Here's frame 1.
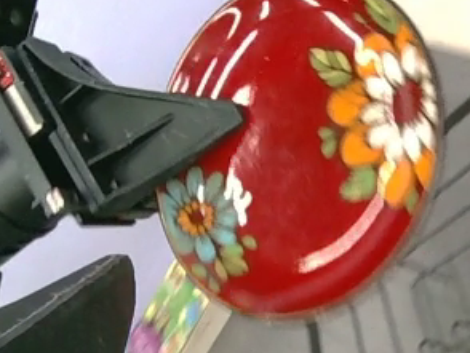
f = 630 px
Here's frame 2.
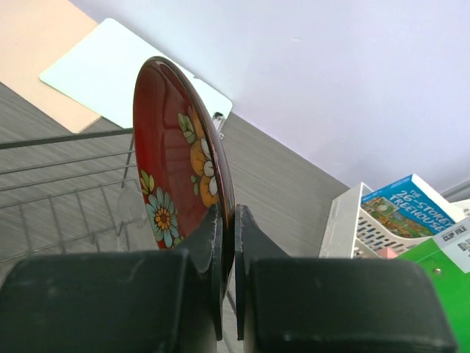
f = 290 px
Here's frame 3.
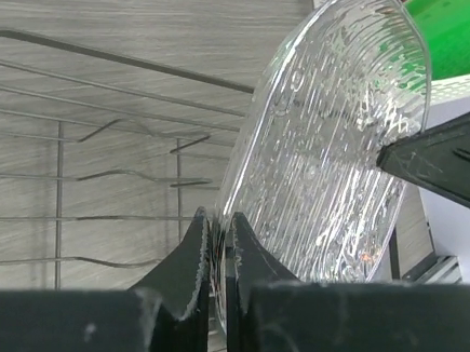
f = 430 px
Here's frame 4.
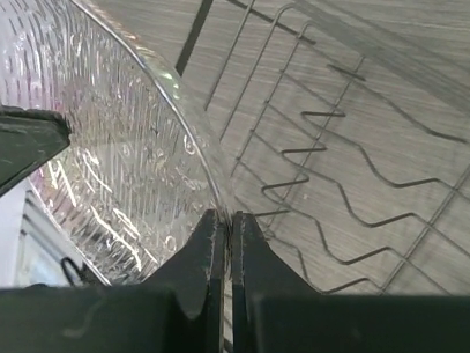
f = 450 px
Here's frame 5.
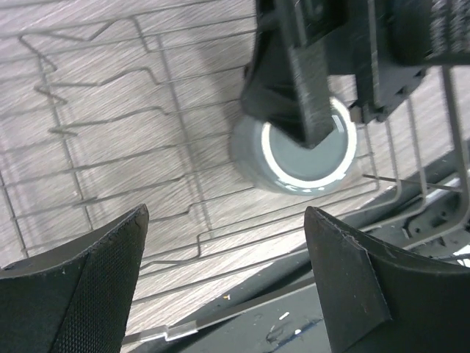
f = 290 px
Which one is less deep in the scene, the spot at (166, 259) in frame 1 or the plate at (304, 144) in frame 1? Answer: Going with the plate at (304, 144) in frame 1.
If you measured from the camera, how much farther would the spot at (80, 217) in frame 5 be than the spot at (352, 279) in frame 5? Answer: 8 in farther.
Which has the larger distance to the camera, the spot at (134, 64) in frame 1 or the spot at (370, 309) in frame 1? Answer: The spot at (134, 64) in frame 1 is further away.
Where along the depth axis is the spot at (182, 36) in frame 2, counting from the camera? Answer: It's roughly 23 in from the lens.
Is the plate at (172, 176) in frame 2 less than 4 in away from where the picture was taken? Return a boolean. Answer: False
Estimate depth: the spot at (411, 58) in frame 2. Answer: Somewhere near 20 in.
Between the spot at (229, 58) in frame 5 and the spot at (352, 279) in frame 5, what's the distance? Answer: 10 in
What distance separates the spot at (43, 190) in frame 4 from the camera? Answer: Depth: 9 in.
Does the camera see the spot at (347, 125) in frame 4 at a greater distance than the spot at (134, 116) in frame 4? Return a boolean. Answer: True
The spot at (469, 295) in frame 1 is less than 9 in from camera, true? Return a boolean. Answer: False
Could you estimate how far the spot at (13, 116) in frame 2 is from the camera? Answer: Approximately 16 in.
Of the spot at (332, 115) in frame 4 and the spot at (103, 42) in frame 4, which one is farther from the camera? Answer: The spot at (332, 115) in frame 4, it's more distant.
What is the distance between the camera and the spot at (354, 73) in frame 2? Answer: About 22 in.
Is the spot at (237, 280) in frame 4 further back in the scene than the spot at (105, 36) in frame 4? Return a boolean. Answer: False
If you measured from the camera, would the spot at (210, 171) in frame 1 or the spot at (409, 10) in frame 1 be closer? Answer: The spot at (210, 171) in frame 1 is closest.
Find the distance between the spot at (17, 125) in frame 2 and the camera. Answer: Roughly 16 in.
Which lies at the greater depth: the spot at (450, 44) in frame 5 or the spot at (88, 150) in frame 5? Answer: The spot at (88, 150) in frame 5, it's more distant.
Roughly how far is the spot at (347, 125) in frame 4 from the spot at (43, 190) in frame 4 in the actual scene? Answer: Roughly 9 in.
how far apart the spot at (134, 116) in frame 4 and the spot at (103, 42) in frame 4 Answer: The distance is about 1 in.
